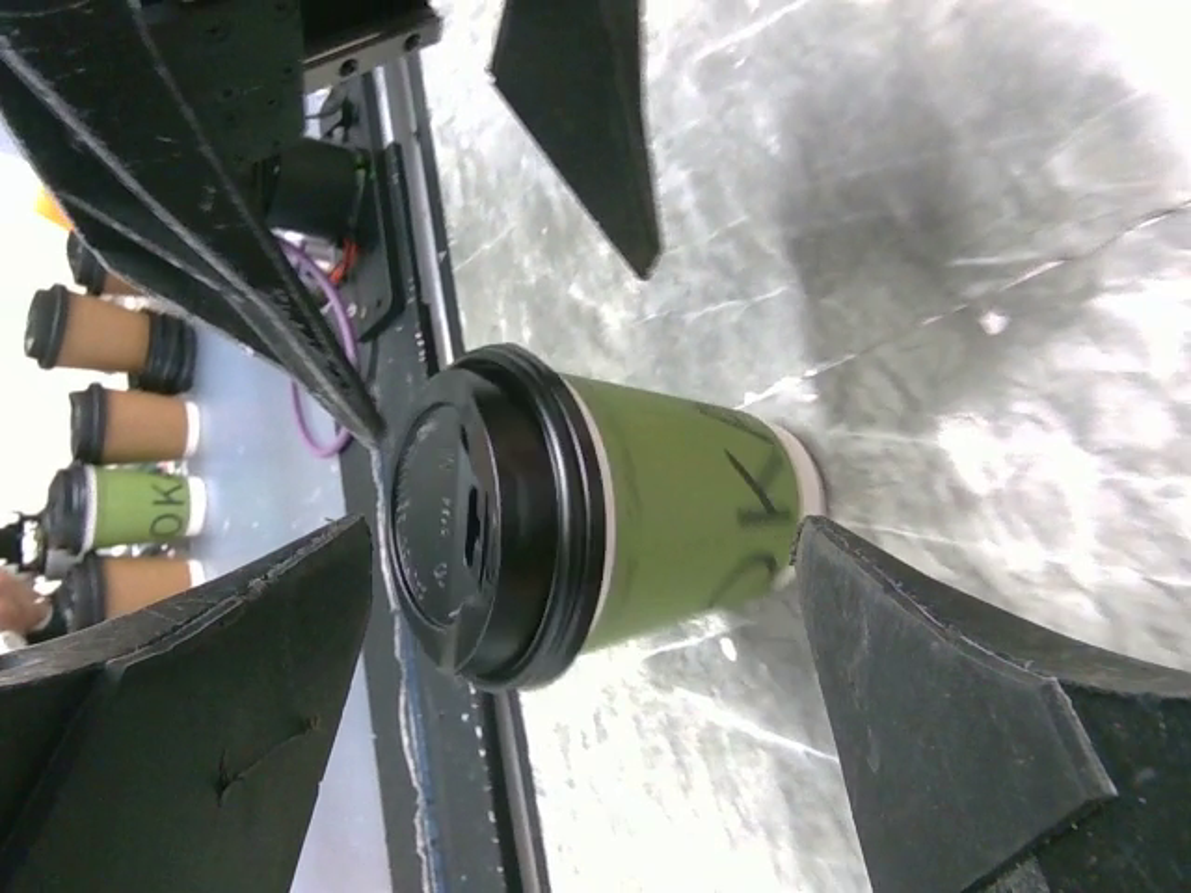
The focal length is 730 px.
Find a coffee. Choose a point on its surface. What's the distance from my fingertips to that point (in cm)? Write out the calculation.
Where the fingertips would meet: pixel (583, 533), depth ≈ 14.9 cm
Coffee: pixel (101, 506), depth ≈ 67.2 cm
Forward = object depth − fingertip depth = 67.2 − 14.9 = 52.3 cm
Right of the fingertips ≈ -46.6 cm
Down from the fingertips ≈ 4.1 cm
Total distance = √(forward² + right² + down²) = √(52.3² + (-46.6)² + 4.1²) = 70.2 cm
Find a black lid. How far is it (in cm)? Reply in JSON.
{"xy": [494, 492], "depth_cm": 16.1}
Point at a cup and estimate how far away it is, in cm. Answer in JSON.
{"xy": [572, 516], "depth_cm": 16.3}
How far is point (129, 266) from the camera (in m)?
0.167
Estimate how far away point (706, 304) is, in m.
0.284
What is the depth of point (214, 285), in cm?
15.7
